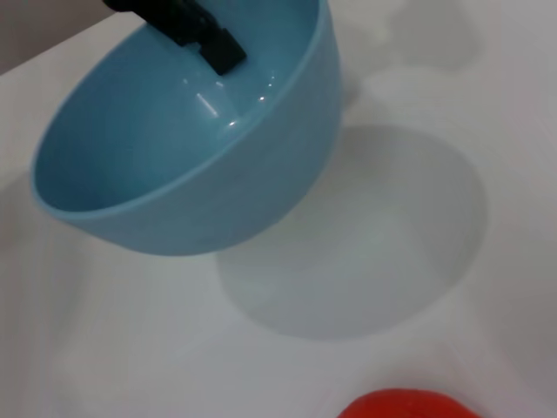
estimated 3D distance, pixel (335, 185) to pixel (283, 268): 6.2 cm
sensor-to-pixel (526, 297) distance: 23.2 cm
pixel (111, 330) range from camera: 30.6 cm
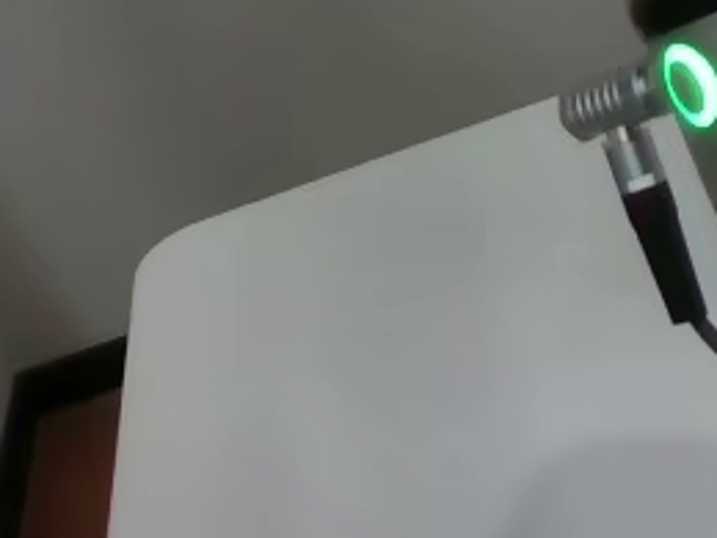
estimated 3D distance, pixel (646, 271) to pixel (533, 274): 4.7 cm
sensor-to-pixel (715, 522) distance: 50.1 cm
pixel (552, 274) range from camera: 63.6 cm
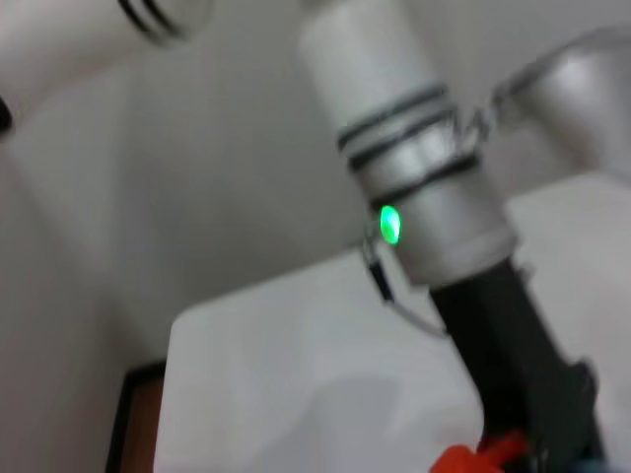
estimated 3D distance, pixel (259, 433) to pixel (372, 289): 22.0 cm
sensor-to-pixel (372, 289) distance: 67.4 cm
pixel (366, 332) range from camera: 60.3 cm
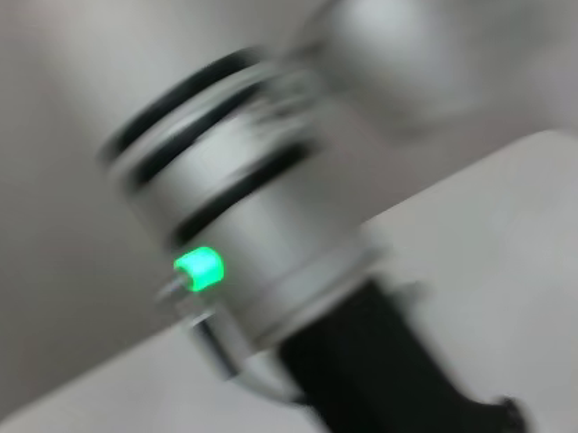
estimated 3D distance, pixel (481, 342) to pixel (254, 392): 16.5 cm
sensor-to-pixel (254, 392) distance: 60.4 cm
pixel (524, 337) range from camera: 54.8 cm
